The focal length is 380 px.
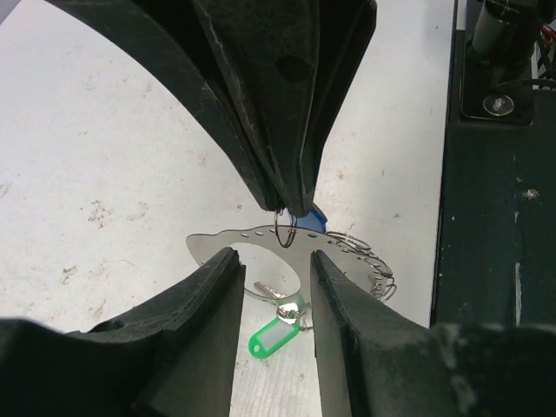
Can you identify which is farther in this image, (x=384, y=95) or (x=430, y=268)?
(x=384, y=95)

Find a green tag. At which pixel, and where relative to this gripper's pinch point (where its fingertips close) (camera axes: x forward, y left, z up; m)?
(269,337), offset (0.174, 0.005, -0.093)

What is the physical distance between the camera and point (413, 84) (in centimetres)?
43.1

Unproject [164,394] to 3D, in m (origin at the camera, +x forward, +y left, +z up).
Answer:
(0.060, 0.018, -0.030)

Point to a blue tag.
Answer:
(315, 217)

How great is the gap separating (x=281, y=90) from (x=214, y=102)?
21 millimetres

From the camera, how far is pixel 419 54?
0.452 meters

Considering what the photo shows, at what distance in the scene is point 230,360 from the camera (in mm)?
121

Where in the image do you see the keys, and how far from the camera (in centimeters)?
(268, 291), 34.2 centimeters

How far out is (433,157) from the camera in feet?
1.255

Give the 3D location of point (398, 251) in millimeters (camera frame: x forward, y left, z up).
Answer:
(342, -111, -40)

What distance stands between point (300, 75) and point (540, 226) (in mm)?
342

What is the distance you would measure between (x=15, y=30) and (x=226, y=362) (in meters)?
0.728

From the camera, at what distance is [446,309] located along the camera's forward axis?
0.312 metres

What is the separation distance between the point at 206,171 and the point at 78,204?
0.491ft

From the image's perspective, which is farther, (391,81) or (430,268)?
(391,81)

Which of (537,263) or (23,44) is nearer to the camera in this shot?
(537,263)

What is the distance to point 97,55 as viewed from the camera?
21.64 inches

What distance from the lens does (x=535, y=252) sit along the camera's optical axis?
321 mm

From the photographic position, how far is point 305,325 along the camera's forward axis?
1.062 ft
